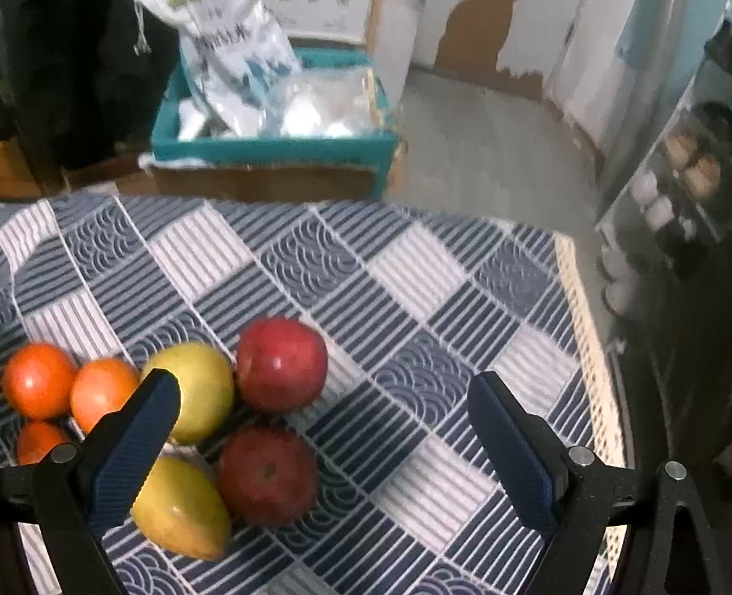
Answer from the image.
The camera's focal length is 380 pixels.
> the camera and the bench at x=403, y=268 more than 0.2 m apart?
Yes.
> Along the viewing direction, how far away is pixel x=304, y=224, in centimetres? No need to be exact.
35 cm.
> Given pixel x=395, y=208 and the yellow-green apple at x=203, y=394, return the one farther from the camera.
Pixel x=395, y=208.
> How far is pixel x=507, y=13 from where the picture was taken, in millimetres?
1176 mm.
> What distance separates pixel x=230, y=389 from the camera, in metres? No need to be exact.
0.24 m.
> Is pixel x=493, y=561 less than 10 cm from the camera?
No.
